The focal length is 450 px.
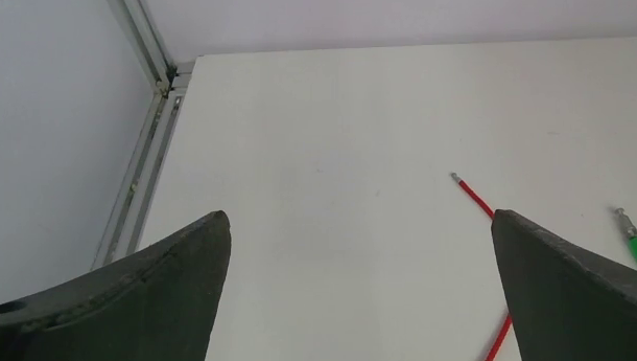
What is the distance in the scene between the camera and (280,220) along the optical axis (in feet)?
1.536

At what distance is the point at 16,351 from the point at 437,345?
35.9 cm

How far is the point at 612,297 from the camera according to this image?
0.074 m

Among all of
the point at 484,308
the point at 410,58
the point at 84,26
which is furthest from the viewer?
the point at 410,58

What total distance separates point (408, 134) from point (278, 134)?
155 mm

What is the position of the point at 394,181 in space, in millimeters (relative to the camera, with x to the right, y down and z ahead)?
(83, 1, 481)

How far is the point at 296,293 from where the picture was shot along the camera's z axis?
16.42 inches

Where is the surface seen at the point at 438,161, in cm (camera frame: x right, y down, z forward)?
(13.4, -2.1, 49.0)

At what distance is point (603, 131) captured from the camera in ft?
1.604

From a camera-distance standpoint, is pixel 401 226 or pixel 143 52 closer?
pixel 401 226

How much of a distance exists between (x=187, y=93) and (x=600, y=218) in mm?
512

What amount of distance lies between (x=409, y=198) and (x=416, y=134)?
0.092m

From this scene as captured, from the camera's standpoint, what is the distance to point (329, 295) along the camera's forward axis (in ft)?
1.352

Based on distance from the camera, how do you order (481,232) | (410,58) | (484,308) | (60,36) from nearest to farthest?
(484,308) < (481,232) < (60,36) < (410,58)

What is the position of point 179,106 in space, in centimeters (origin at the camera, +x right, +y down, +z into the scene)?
(-18.2, -9.8, 61.0)

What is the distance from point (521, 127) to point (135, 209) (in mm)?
450

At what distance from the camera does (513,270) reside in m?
0.126

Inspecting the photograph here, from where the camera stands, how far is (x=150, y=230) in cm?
47.8

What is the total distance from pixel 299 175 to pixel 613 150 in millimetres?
356

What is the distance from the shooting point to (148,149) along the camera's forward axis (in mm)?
585

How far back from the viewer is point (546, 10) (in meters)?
0.566

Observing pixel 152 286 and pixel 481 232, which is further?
pixel 481 232
